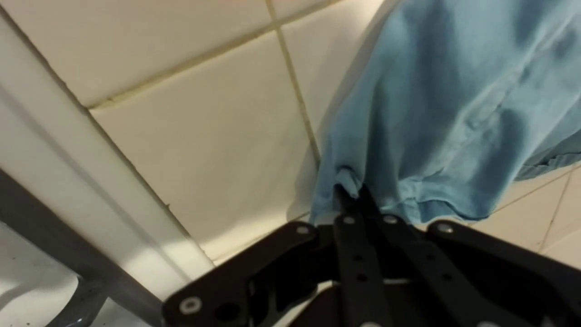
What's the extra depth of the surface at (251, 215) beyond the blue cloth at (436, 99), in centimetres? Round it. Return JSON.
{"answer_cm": 3}
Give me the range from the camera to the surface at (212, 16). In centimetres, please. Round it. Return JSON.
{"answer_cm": 12}
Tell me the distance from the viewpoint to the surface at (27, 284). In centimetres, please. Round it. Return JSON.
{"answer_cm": 17}
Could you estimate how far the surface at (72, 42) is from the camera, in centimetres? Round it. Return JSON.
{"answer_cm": 11}
